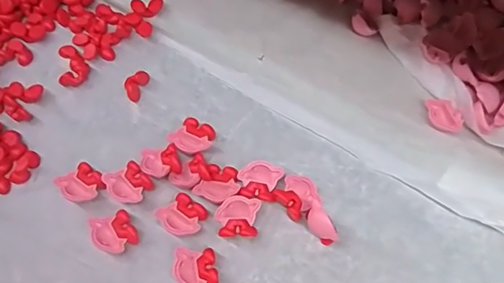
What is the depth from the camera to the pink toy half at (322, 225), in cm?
38.9
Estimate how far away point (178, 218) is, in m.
0.391
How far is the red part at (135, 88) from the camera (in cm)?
45.6
